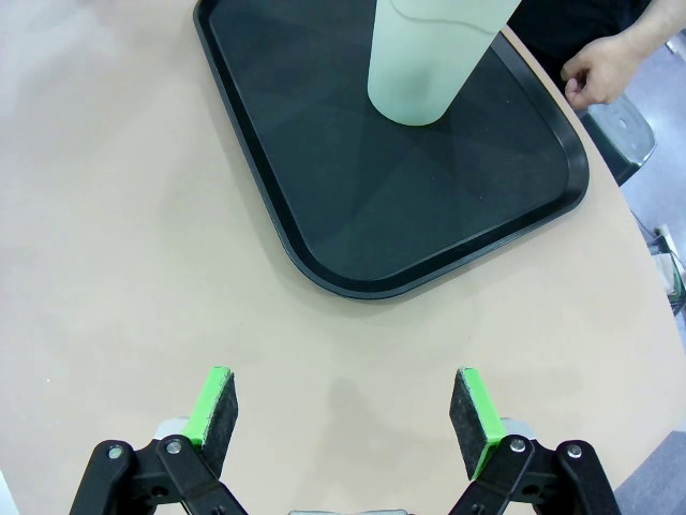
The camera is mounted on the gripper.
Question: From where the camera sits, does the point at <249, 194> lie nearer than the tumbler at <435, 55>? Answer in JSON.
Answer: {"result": false}

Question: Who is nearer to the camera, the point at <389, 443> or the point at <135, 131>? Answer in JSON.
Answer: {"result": "point at <389, 443>"}

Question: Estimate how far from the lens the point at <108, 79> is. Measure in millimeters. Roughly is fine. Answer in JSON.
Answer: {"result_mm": 282}

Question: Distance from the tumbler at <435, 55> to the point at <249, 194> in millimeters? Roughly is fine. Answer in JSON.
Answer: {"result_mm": 156}

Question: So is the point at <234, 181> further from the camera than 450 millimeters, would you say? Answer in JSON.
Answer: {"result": false}

